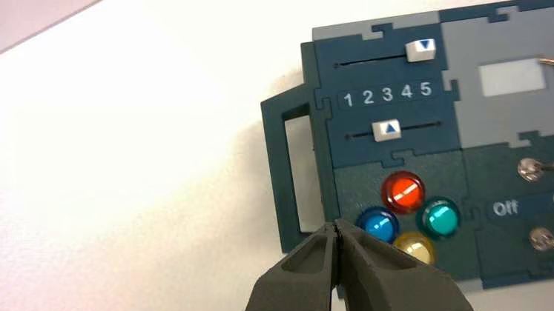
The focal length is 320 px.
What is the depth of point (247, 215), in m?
0.328
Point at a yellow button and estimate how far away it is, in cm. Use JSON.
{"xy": [411, 242], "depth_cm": 23.5}
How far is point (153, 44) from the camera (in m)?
0.333
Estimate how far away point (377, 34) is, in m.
0.245
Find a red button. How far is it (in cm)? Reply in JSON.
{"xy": [403, 185], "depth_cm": 23.5}
